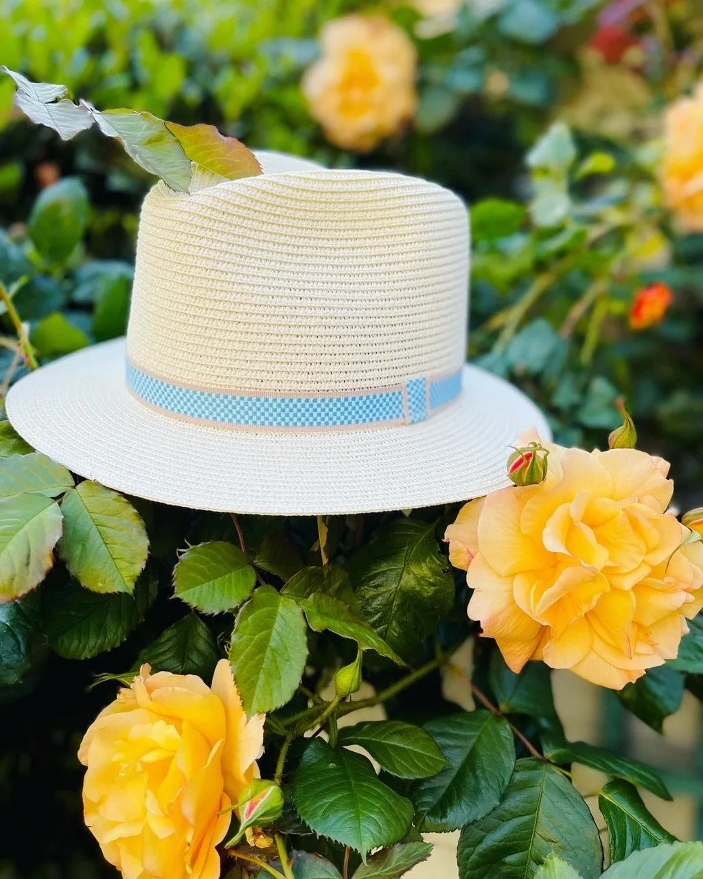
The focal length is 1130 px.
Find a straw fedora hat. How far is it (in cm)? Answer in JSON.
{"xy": [287, 355], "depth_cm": 59.0}
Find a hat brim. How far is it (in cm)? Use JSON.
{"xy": [266, 461], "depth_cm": 57.8}
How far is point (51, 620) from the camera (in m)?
0.564
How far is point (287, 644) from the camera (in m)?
0.529
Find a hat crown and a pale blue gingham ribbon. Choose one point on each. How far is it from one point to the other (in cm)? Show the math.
Hat crown: pixel (301, 283), depth ≈ 58.5 cm
Pale blue gingham ribbon: pixel (298, 408), depth ≈ 60.0 cm
Difference in the image plane ≈ 6.4 cm
Depth difference = 60.0 − 58.5 = 1.5 cm
Distance = √(difference in the image plane² + depth difference²) = √(6.4² + 1.5²) = 6.6 cm
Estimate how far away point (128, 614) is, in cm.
57.3
